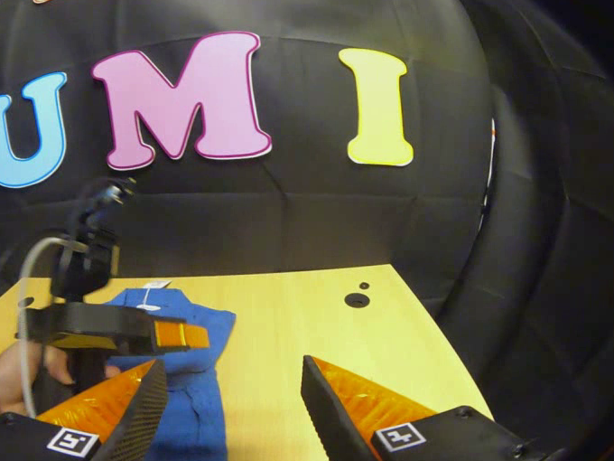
Q1. Compute the depth of the desk at <295, 315> in camera coordinates. Answer in cm.
A1. 55.9 cm

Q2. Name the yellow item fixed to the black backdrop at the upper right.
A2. A yellow letter I.

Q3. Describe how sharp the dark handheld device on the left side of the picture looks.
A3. It looks somewhat blurred, especially its upper part.

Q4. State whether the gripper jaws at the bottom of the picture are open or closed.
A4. The gripper jaws are open, with a wide gap between them.

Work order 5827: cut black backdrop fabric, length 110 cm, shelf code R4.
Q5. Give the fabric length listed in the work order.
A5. The listed fabric length is 110 cm.

